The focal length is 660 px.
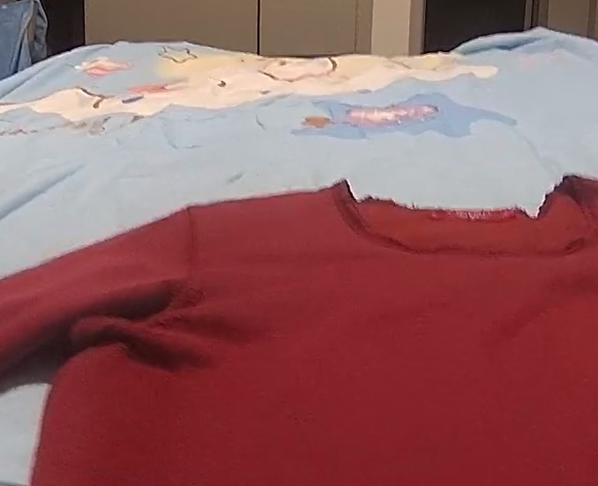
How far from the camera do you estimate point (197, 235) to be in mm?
404

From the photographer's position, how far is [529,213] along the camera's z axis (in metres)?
0.45

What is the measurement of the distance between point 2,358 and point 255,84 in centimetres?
98.1

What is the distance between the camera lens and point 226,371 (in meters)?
0.27

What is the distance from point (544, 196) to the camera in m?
0.46

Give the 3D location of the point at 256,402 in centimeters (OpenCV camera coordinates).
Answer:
(-1.7, 6.0, 24.7)

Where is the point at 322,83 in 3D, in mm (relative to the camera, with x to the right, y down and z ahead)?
(35, -292, 1190)

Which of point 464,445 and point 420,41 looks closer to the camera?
point 464,445

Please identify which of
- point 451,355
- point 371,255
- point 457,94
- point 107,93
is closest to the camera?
point 451,355

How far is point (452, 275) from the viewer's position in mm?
318

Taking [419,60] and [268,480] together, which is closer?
[268,480]

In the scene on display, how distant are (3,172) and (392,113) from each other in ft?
1.55

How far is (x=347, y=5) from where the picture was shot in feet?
9.12

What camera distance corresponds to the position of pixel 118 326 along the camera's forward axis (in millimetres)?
283

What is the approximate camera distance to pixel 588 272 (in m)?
0.31

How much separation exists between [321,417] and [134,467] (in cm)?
7.0

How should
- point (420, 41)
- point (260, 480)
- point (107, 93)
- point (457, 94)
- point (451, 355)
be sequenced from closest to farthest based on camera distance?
point (260, 480) < point (451, 355) < point (457, 94) < point (107, 93) < point (420, 41)

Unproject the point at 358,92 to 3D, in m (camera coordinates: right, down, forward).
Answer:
(0.088, -0.240, 1.033)

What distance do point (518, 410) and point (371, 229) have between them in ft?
0.68

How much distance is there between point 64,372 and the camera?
0.27 m

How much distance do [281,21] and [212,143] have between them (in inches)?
89.46

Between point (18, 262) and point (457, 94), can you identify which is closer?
point (18, 262)

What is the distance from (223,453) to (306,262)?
0.16 meters
